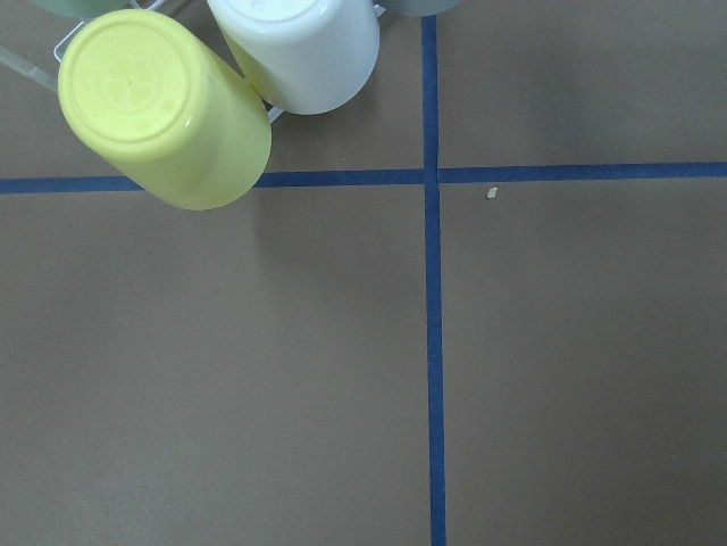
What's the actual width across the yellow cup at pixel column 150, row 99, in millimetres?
~58mm

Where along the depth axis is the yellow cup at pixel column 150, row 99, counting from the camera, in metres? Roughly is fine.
~0.19m

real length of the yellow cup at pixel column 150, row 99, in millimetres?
~95mm

